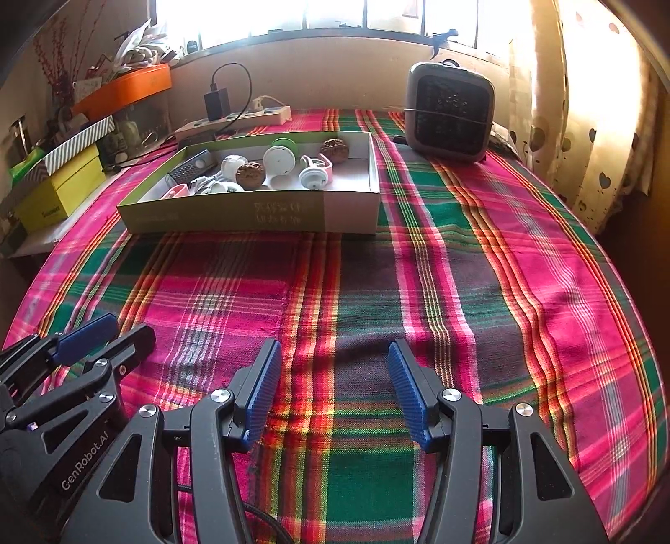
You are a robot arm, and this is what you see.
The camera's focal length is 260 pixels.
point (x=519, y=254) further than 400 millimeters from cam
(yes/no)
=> No
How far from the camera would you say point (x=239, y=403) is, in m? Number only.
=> 0.069
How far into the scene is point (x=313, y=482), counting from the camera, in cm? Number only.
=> 8.4
